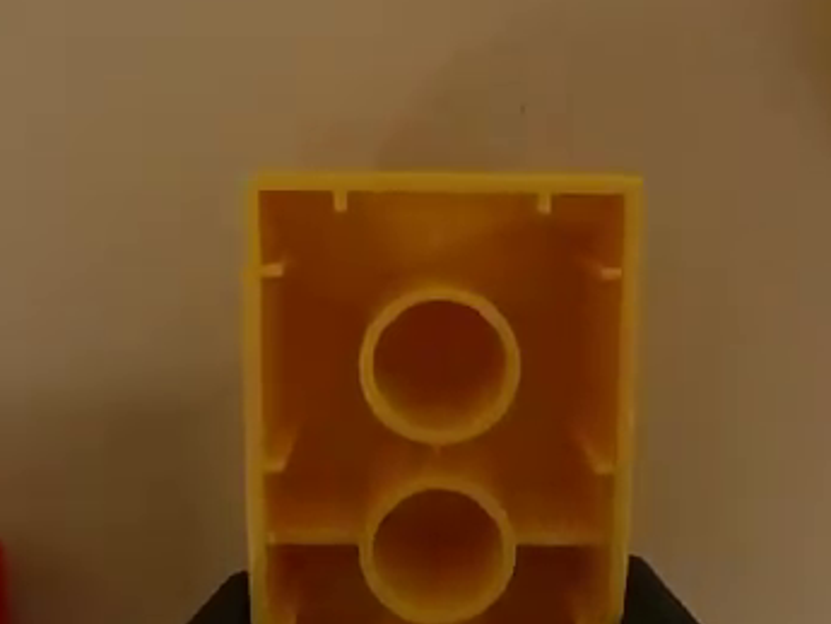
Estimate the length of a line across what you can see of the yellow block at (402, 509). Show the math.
True size ≈ 3.2 cm
Edge pixels: (249, 509), (627, 509)
Size in pixels = 627 − 249 = 378 px
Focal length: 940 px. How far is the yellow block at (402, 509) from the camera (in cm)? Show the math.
Depth = focal length × true size / size in pixels = 940 × 3.2 / 378 = 8.0 cm
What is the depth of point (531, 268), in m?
0.085
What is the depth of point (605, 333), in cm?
8.1
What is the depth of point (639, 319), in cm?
10.2
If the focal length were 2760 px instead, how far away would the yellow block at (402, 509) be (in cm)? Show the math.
Depth = focal length × true size / size in pixels = 2760 × 3.2 / 378 = 23.4 cm
